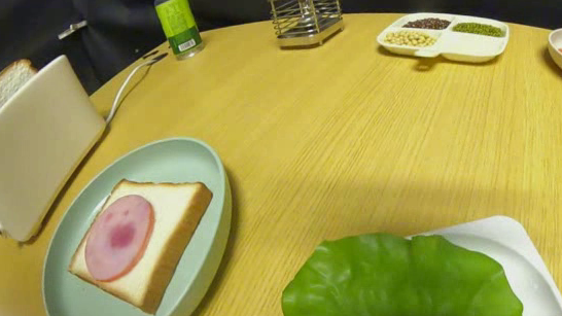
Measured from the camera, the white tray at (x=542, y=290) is 116 mm away.
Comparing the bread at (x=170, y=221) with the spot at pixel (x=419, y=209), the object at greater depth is the bread at (x=170, y=221).
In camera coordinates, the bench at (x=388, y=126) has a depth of 270 mm.
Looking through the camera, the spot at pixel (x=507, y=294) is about 110 mm away.
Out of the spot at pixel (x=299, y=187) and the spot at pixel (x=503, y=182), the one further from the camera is the spot at pixel (x=299, y=187).
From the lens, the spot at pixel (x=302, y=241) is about 204 mm away.
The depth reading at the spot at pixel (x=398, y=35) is 391 mm.
